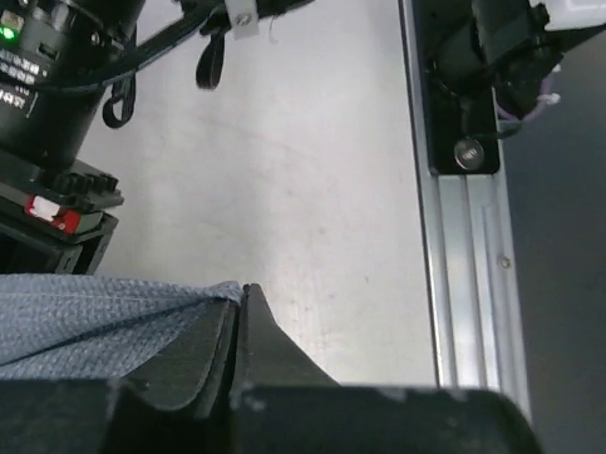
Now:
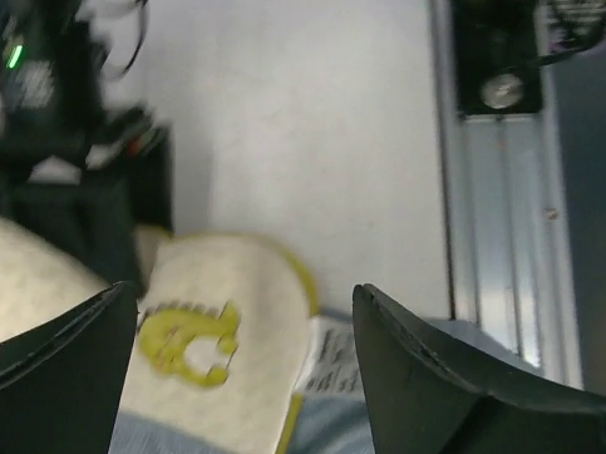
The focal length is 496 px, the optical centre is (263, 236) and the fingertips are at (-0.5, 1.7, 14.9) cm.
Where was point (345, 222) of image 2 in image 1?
[345, 279]
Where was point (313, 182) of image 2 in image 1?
[313, 239]
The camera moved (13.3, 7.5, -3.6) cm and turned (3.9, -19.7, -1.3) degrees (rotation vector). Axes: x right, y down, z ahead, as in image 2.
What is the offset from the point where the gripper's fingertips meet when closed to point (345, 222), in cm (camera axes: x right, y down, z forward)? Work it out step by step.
Same point in image 1: (345, 279)
Lens distortion: small
Corrected for the turn = (345, 279) rotated by (-3.9, 19.7, 1.3) degrees = (539, 326)
Disparity in x = 539 - 345 = 194 px
Pixels from centre = 539 - 263 = 276 px
Depth = (focal length * move right - pixels from centre * move ahead) / disparity = (496 * 13.3 - 276 * (-3.6)) / 194 = (6596.8 - (-993.6)) / 194 = 7590.4 / 194 = 39.1 cm
Right of the camera = (x - centre x) * depth / focal length = (345 - 263) * 39.1 / 496 = 6.5 cm
Down from the camera = (y - centre y) * depth / focal length = (222 - 236) * 39.1 / 496 = -1.1 cm
From the fingertips = (right, down, depth) - fingertips = (6.5, -1.1, 39.1) - (-0.5, 1.7, 14.9) = (7.0, -2.8, 24.2) cm
Between the fingers? no
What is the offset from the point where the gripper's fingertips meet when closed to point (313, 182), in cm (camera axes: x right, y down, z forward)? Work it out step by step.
Same point in image 1: (313, 239)
Lens distortion: small
Corrected for the turn = (313, 239) rotated by (-3.9, 19.7, 1.3) degrees = (499, 279)
Disparity in x = 499 - 313 = 186 px
Pixels from centre = 499 - 263 = 236 px
Depth = (focal length * move right - pixels from centre * move ahead) / disparity = (496 * 13.3 - 236 * (-3.6)) / 186 = (6596.8 - (-849.6)) / 186 = 7446.4 / 186 = 40.0 cm
Right of the camera = (x - centre x) * depth / focal length = (313 - 263) * 40.0 / 496 = 4.0 cm
Down from the camera = (y - centre y) * depth / focal length = (182 - 236) * 40.0 / 496 = -4.4 cm
From the fingertips = (right, down, depth) - fingertips = (4.0, -4.4, 40.0) - (-0.5, 1.7, 14.9) = (4.5, -6.1, 25.1) cm
Between the fingers? no
